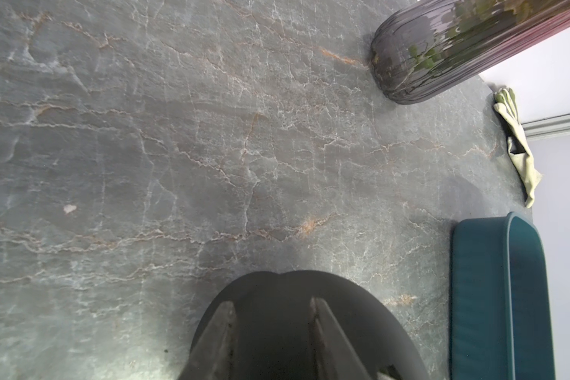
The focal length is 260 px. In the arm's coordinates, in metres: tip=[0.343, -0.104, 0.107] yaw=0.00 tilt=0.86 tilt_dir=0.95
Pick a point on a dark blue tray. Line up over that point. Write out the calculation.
Dark blue tray: pixel (485, 302)
Where the gripper would land: (189, 277)
Error right in the image ≈ 0.342 m
Error up in the image ≈ -0.053 m
Image right, in the arm's axes = (cos(yaw), sin(yaw)) = (cos(0.00), sin(0.00)) = (1.000, 0.000)
Image up, in the arm's axes = (-sin(yaw), cos(yaw)) = (0.000, 1.000)
Move = error right × image right + error up × image up = 0.342 × (1.000, 0.000) + (-0.053) × (0.000, 1.000) = (0.342, -0.053) m
Goal = tip + move = (0.343, -0.104) + (0.342, -0.053) = (0.685, -0.157) m
Distance to move = √(0.342² + (-0.053)²) = 0.346 m
Already lined up (within 0.02 m)? 0.346 ≥ 0.02, so no
